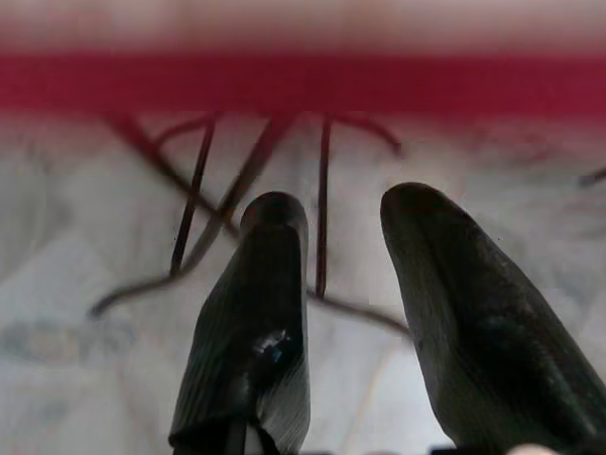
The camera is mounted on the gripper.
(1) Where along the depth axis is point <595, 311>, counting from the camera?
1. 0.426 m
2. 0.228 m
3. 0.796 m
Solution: 3
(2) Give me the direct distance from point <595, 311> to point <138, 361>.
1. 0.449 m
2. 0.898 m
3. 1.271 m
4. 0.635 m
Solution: 2
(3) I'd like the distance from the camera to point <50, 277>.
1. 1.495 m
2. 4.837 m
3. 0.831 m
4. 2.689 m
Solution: 3
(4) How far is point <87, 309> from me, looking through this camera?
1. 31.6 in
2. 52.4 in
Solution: 1
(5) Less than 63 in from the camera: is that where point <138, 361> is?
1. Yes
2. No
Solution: 1
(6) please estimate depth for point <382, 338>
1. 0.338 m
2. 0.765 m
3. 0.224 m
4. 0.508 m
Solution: 2
